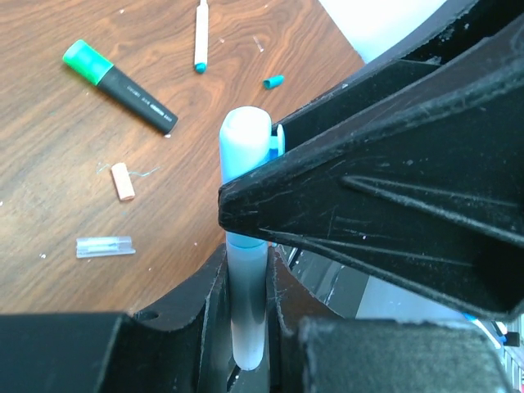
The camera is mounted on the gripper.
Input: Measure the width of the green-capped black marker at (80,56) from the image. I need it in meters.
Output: It's about 0.024 meters across.
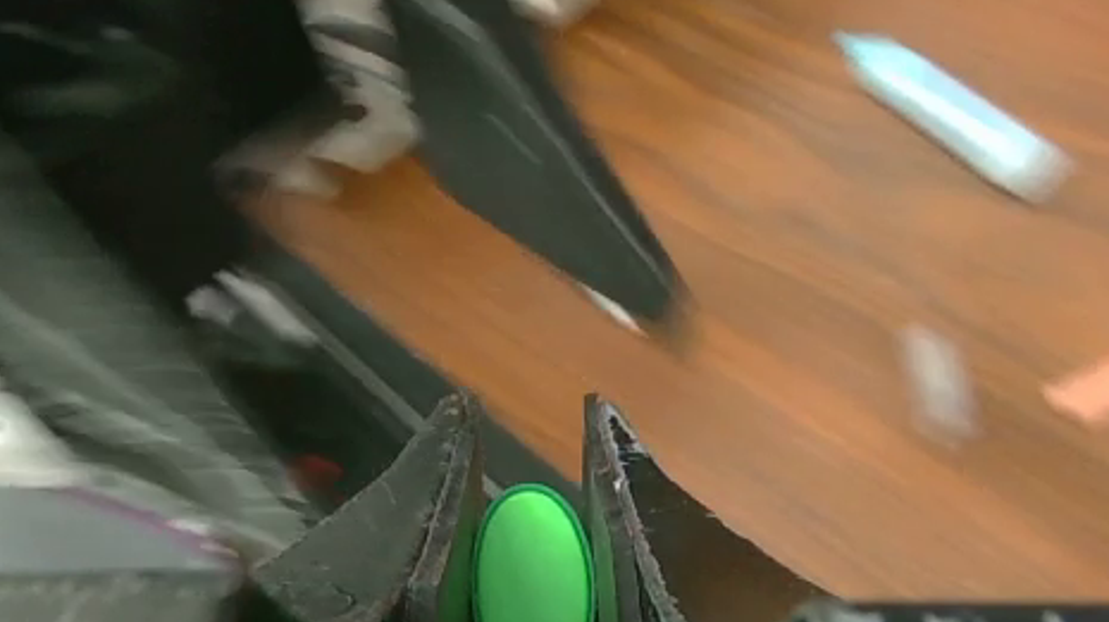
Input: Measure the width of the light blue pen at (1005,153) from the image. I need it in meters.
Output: It's about 0.023 meters across.
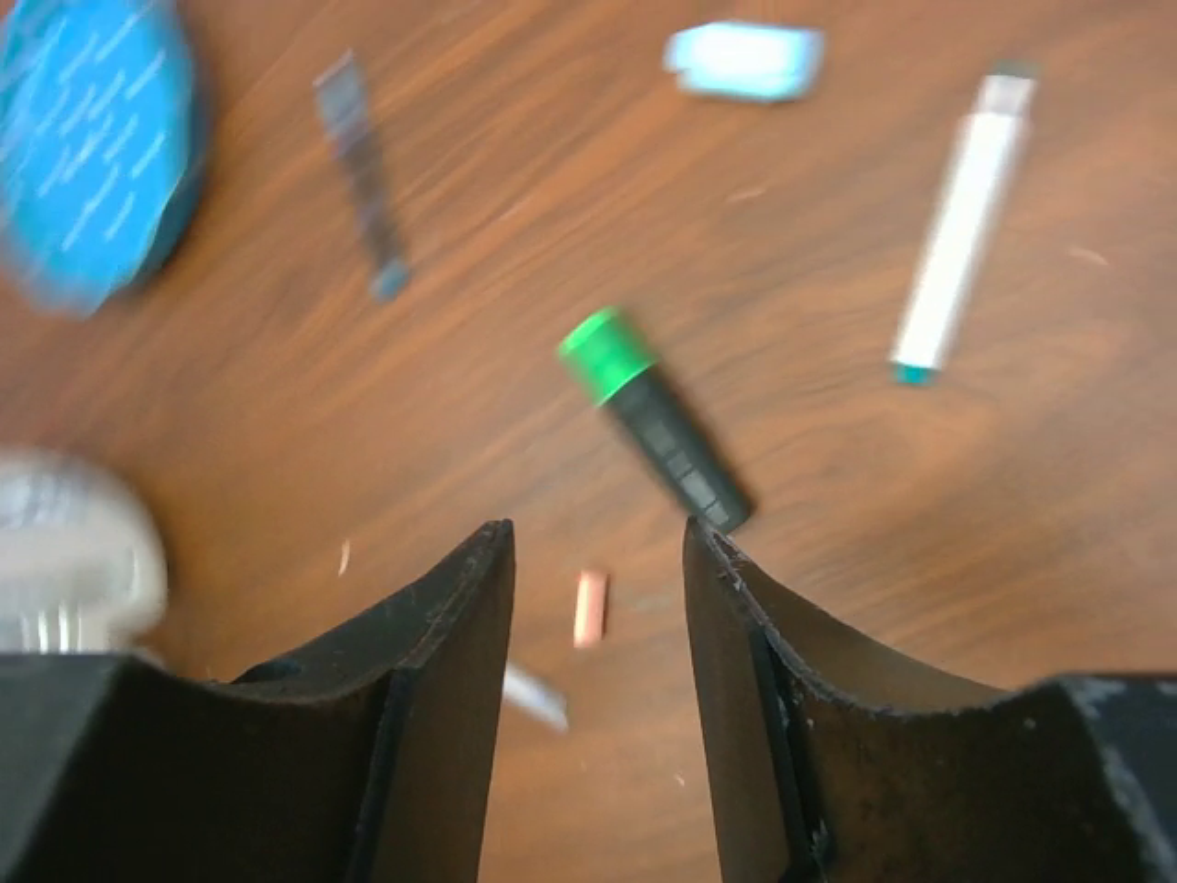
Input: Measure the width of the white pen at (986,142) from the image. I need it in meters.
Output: It's about 0.018 meters across.
